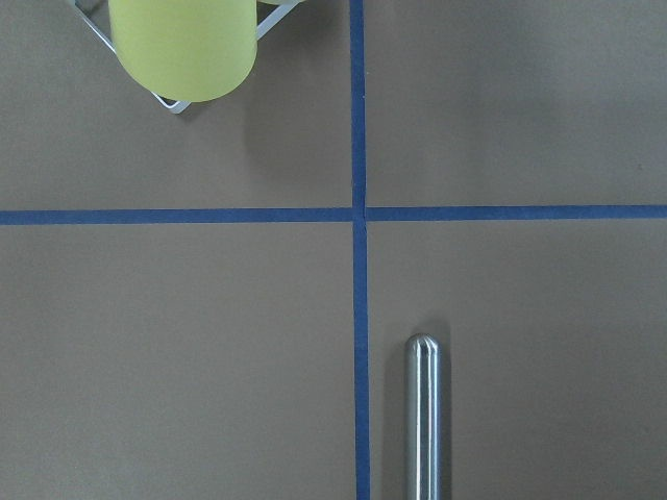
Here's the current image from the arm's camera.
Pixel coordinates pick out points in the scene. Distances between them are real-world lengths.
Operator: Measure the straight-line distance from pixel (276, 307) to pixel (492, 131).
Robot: Around 200 mm.
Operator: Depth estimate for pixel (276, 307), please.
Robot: Around 344 mm.
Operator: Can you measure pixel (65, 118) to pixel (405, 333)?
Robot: Around 285 mm.
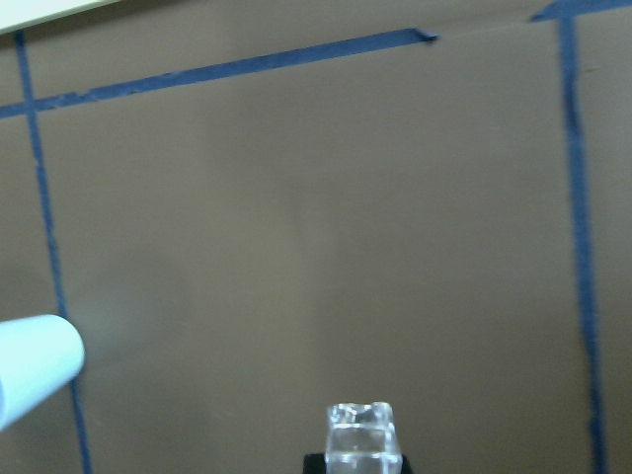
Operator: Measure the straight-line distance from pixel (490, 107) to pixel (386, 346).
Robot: Around 171 mm.
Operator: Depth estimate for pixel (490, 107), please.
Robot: Around 285 mm.
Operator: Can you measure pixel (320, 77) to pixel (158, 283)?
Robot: Around 199 mm.
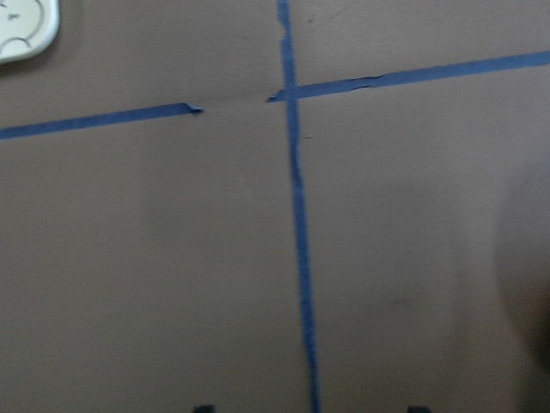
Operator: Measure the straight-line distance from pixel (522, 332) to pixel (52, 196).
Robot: Around 388 mm.
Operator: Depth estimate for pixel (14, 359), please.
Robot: Around 332 mm.
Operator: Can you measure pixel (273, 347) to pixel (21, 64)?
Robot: Around 327 mm.
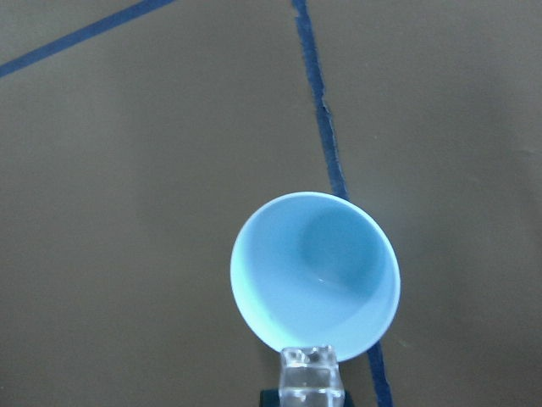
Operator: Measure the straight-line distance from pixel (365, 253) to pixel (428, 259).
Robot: Around 38 mm.
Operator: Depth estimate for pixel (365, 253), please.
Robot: Around 241 mm.
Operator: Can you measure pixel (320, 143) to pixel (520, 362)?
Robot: Around 174 mm.
